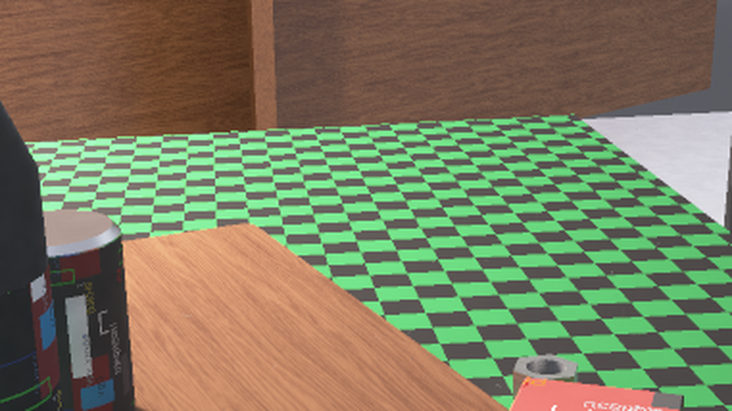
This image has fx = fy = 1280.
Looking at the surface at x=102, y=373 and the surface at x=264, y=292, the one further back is the surface at x=264, y=292.
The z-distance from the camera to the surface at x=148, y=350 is 77.4 centimetres.
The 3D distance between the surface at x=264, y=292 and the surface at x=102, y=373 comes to 24.0 centimetres.
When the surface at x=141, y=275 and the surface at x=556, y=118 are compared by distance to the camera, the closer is the surface at x=141, y=275.
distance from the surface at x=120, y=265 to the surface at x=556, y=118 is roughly 81.3 centimetres
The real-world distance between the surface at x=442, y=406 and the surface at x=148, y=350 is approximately 19.2 centimetres.
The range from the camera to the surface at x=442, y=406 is 69.4 centimetres.
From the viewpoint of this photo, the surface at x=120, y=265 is 64.7 centimetres away.
